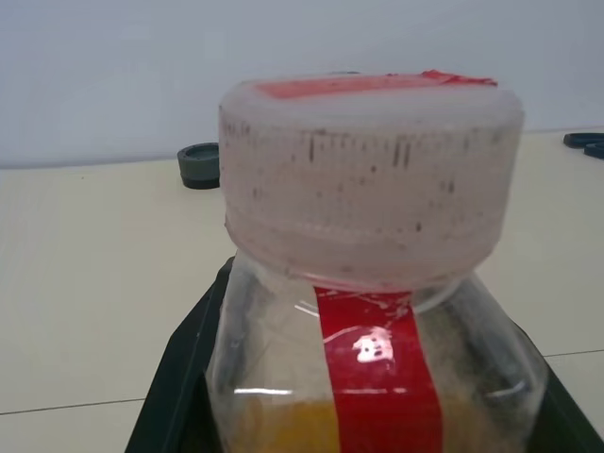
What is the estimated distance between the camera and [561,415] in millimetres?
62

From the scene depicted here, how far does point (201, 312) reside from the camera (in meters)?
0.072

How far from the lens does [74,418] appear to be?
0.566 ft

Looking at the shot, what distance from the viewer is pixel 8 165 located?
48.4 cm

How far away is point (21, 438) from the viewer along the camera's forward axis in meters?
0.165

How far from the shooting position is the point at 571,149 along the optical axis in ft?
1.624

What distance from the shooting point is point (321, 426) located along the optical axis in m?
0.060
